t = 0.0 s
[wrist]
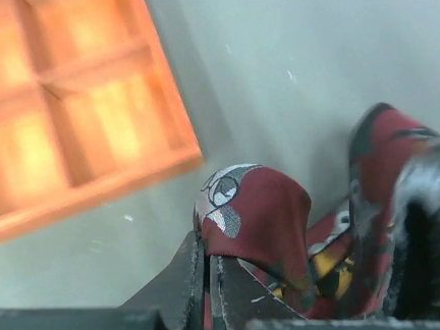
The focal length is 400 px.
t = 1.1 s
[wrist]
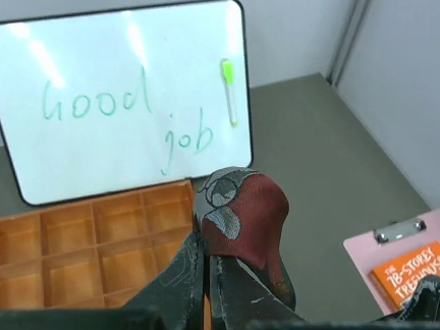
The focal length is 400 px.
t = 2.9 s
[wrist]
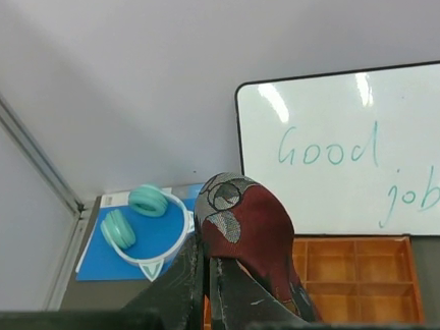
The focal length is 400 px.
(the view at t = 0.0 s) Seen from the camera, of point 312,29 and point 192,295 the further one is point 312,29.
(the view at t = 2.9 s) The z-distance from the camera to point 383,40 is 69.9 cm.
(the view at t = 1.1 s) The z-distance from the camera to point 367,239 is 70.0 cm.
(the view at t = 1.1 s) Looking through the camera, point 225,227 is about 12.2 cm away.
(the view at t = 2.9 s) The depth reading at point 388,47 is 70.7 cm.
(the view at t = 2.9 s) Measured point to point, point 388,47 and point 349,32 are 7.7 cm apart.
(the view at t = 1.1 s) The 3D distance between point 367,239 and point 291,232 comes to 13.3 cm.
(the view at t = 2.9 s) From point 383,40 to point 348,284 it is 41.9 cm.
